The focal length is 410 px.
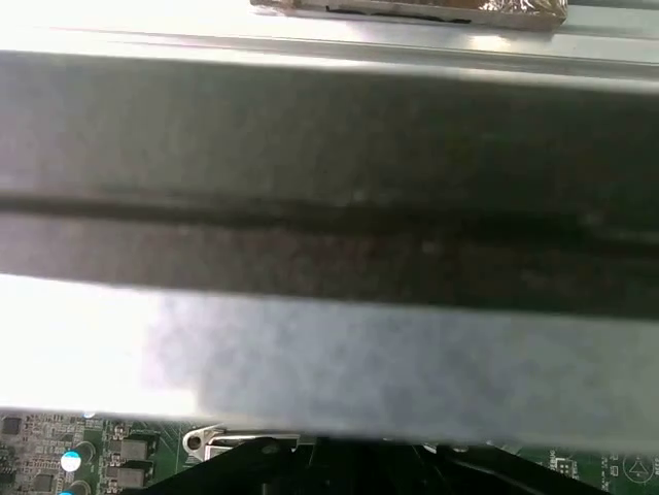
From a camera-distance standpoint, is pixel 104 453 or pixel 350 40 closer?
pixel 104 453

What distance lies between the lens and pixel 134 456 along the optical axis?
157 millimetres

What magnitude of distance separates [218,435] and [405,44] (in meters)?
0.202

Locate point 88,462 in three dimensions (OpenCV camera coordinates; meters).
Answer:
(-0.095, 0.083, 0.160)

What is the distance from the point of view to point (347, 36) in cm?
20.8

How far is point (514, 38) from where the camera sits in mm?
208

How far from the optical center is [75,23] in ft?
0.681

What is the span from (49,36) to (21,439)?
0.192 metres

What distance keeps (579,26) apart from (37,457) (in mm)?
320

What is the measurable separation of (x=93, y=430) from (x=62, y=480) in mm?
22

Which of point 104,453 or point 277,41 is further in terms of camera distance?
point 277,41

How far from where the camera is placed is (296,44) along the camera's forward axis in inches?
8.17

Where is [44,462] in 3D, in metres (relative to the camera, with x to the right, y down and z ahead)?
(-0.113, 0.084, 0.162)

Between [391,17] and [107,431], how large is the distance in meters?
0.233

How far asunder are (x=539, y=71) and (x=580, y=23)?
0.035 meters

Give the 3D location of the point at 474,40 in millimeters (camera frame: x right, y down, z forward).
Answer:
(75, -108, 208)

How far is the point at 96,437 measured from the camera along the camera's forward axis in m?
0.163

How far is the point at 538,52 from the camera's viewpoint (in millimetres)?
207

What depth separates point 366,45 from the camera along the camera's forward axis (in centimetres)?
20.8

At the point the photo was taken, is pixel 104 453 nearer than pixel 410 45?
Yes

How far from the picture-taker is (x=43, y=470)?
162mm
